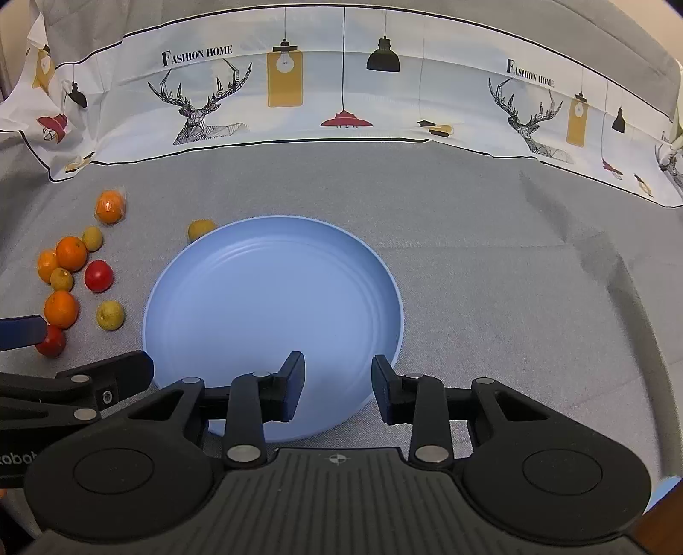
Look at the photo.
### Find the real distance, not the image one, between the point at [561, 193] and the point at [161, 112]. I need it in cm. Roughly is fine. Answer in a sentence.
The estimated distance from the point at [161, 112] to the point at [561, 193] is 68 centimetres.

### I need to know which of the point at [104, 238] and the point at [161, 112] is farther from the camera. Answer in a sentence.
Of the two, the point at [104, 238] and the point at [161, 112], the farther is the point at [161, 112].

### Find the depth of the point at [243, 124]. I need it in cm. Roughly is fine. Answer in a sentence.
From where the picture was taken, the point at [243, 124] is about 45 centimetres away.

### If I'm looking through this camera, how far away is the point at [103, 217]? I need it in cm. Roughly is fine. Answer in a sentence.
From the lens, the point at [103, 217] is about 29 centimetres away.

### How much farther from the viewer is the point at [253, 113] than the point at [368, 259]? I need it in cm. Roughly is fine. Answer in a sentence.
The front-to-back separation from the point at [368, 259] back to the point at [253, 113] is 20 centimetres.

### Distance, the point at [104, 238] to the point at [368, 259]? I need it in cm. Roughly is fine. Reply in plain English.
Straight-line distance, the point at [104, 238] to the point at [368, 259]: 30 centimetres.

### Not the pixel distance, the real one: how far is the point at [243, 124] from the point at [103, 217]? I need it in cm. Roughly is fine. Answer in a sentence.
The point at [103, 217] lies at a distance from the point at [243, 124] of about 27 centimetres.

